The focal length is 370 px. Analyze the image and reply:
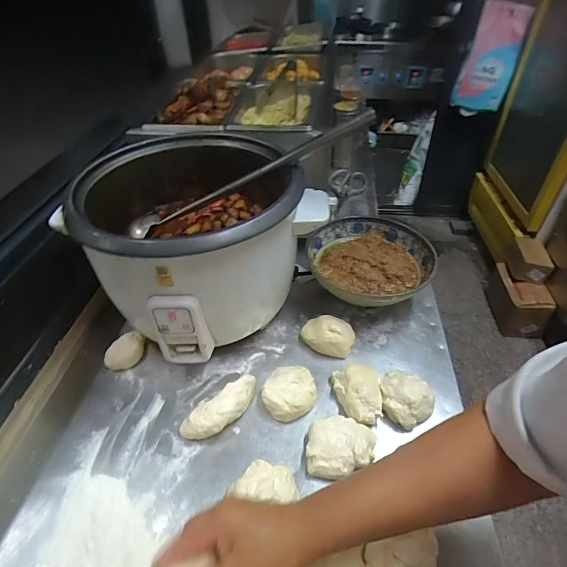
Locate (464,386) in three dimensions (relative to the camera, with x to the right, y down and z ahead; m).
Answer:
(0.705, 0.401, 1.462)

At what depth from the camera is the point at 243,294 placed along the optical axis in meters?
0.55

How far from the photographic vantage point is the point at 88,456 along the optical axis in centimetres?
48.4

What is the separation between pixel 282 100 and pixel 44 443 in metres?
0.75

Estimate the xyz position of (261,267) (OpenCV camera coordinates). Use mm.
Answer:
(-31, -23, 531)

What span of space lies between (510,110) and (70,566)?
93.41 inches

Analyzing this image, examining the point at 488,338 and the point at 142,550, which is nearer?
the point at 142,550

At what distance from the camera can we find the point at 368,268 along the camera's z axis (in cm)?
65.6

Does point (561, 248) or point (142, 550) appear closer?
point (142, 550)

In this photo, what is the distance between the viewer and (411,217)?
2394 mm

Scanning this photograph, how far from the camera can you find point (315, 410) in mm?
530

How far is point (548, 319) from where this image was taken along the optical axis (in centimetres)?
155.5

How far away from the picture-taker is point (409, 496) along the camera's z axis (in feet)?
1.02

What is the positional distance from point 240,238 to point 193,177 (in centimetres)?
28.1

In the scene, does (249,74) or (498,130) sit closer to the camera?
(249,74)

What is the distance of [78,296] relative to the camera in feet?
1.97

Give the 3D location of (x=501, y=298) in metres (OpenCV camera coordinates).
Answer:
(1.004, 0.070, 1.723)

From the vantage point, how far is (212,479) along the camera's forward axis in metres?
0.47

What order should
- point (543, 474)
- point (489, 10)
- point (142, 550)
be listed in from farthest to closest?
point (489, 10)
point (142, 550)
point (543, 474)

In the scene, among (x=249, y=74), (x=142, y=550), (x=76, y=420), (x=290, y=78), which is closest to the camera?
(x=142, y=550)

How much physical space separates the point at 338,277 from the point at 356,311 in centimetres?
6.8

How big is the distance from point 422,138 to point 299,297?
2.23 metres

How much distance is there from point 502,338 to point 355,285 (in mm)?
1363
